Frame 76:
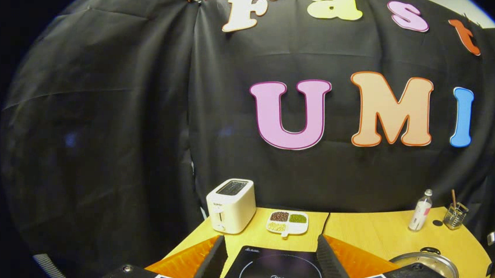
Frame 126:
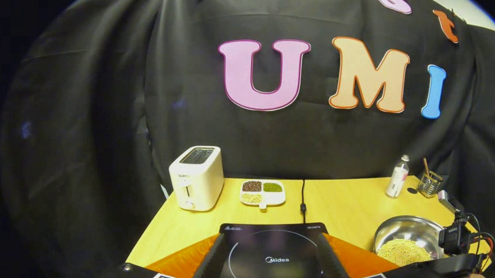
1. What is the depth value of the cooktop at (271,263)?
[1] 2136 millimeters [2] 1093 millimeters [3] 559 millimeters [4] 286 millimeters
4
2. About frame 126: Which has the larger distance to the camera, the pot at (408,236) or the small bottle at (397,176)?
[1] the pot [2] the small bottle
2
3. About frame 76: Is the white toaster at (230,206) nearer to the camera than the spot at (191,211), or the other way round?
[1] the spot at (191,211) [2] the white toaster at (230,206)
2
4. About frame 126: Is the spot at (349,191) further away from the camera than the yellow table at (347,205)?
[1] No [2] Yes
2
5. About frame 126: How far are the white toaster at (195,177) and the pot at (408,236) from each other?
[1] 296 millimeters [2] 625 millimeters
2
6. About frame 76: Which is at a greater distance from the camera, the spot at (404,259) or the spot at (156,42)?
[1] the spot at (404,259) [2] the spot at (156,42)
2
